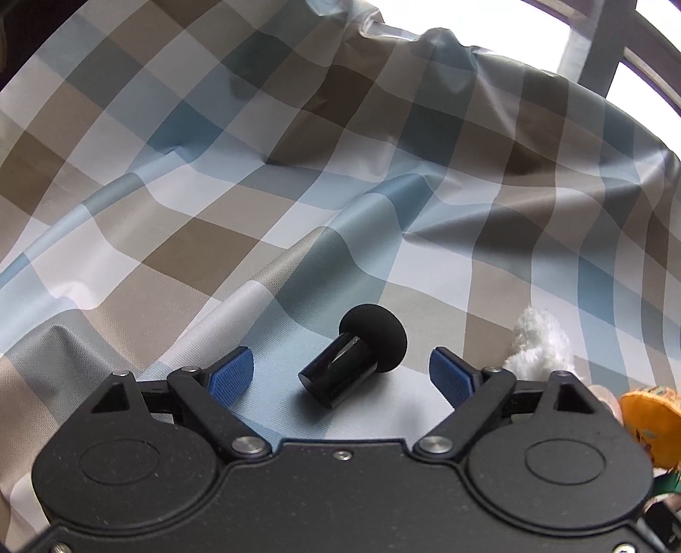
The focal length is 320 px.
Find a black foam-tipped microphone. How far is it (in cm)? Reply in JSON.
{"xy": [370, 344], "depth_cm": 14.5}
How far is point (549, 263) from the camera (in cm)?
26.0
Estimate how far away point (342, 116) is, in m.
0.310
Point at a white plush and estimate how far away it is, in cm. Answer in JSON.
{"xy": [542, 348], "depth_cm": 14.0}
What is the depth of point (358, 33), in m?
0.269
